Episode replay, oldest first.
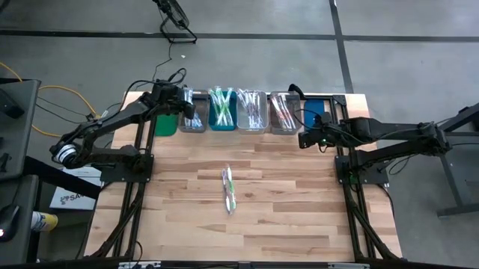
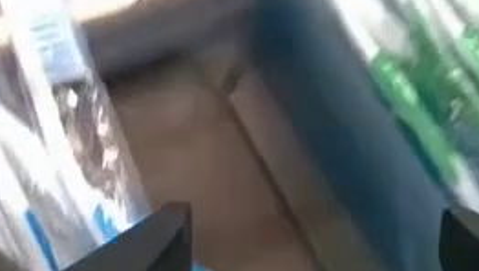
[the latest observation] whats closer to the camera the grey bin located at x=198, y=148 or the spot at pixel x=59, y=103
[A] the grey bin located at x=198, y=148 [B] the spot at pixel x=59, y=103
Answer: [B] the spot at pixel x=59, y=103
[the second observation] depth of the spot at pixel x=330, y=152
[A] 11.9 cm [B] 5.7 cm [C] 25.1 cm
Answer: [C] 25.1 cm
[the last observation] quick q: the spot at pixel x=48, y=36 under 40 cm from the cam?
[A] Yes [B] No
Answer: [A] Yes
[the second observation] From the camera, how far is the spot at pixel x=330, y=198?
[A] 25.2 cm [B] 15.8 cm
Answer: [A] 25.2 cm
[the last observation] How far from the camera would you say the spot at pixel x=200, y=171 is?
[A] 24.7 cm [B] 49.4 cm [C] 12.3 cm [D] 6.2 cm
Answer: [A] 24.7 cm
